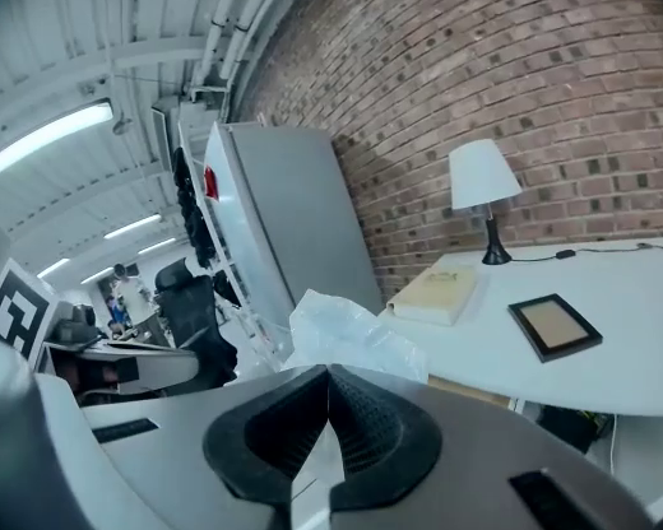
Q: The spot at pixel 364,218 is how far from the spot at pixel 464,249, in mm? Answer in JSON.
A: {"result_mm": 530}
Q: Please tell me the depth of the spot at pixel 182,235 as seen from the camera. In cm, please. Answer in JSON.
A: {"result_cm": 438.3}
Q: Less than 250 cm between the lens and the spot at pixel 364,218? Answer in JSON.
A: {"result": true}
